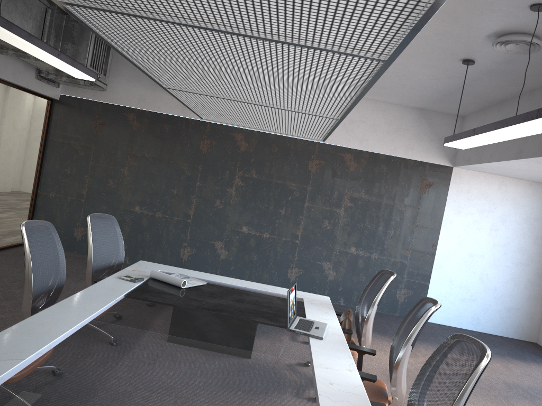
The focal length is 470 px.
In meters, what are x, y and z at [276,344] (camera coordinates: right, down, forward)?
(0.04, 0.90, 2.96)

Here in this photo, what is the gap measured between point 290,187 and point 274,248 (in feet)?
3.33

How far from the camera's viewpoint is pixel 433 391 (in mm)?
2309

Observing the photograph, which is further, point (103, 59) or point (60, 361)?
point (103, 59)

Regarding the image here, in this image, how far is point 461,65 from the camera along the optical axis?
4.99m

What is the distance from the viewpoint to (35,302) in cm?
323

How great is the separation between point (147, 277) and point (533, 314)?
21.2 ft

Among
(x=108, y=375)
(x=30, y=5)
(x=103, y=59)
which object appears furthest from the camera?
(x=103, y=59)

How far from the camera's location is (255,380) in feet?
7.77

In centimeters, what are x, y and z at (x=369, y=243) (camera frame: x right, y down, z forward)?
(159, 67, 762)

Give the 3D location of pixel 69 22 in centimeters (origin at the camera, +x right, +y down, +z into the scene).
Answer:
(-241, -216, 561)

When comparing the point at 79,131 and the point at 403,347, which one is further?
the point at 79,131

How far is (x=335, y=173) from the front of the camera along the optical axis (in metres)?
7.59

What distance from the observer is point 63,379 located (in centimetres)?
202

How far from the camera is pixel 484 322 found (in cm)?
760

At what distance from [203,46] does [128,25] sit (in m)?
0.34

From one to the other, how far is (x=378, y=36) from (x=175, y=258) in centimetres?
657

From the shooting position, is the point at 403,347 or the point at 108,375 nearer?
the point at 108,375

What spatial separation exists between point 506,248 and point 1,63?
7.85m

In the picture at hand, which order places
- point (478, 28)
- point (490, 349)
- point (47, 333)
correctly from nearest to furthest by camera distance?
point (47, 333) < point (478, 28) < point (490, 349)

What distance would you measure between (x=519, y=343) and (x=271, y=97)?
6.39 metres

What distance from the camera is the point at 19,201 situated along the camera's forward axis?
24.1ft

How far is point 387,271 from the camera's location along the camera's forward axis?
168 inches
